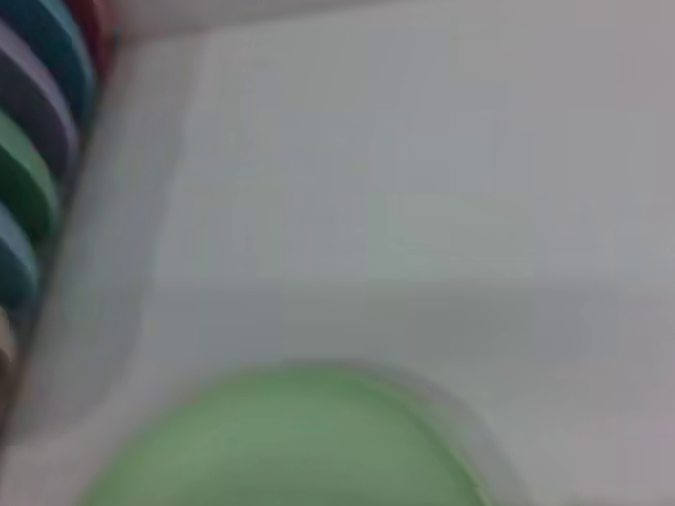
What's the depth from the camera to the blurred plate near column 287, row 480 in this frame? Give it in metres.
about 0.32 metres
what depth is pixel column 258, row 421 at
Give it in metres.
about 0.33 metres
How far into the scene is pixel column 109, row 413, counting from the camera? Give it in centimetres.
about 38 centimetres
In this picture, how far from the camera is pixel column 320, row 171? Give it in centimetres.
about 37 centimetres
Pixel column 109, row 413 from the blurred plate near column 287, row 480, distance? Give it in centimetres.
about 11 centimetres
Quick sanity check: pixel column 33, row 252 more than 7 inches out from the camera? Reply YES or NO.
YES
